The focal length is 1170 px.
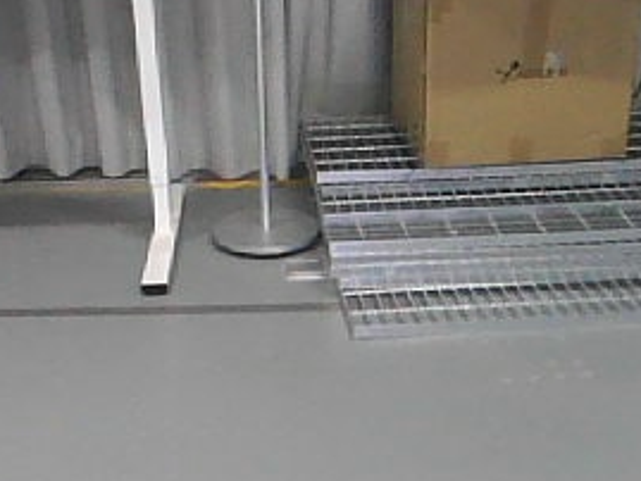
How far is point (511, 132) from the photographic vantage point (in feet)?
8.86

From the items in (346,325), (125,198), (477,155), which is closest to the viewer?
(346,325)

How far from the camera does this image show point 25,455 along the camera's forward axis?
200.2 cm

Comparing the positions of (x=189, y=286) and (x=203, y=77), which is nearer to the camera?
(x=189, y=286)

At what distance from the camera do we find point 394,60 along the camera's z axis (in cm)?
305.6

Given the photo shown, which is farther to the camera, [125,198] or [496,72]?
[125,198]

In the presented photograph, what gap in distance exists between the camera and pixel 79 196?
314.7 centimetres

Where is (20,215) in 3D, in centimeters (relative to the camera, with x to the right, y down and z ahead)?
(-77.4, -6.4, 302.6)

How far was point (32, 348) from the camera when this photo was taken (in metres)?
2.36

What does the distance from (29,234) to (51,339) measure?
571 mm

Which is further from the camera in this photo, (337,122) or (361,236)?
(337,122)

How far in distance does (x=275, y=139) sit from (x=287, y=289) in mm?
684

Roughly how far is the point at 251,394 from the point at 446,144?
828 mm

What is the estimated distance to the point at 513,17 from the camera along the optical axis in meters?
2.60

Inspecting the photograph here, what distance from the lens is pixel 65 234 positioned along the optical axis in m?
2.91

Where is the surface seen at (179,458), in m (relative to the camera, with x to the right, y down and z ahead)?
(-0.240, 0.374, 1.991)

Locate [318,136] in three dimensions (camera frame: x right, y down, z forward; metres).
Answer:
(-0.006, -0.262, 2.997)

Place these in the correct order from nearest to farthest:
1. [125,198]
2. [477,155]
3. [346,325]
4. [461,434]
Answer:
[461,434], [346,325], [477,155], [125,198]

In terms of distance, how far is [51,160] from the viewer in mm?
3193

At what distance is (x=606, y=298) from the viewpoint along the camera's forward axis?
251.9 cm

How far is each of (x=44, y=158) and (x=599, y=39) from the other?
1.50 m

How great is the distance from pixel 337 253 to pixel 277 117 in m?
0.75

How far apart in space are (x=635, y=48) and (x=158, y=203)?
3.757 ft
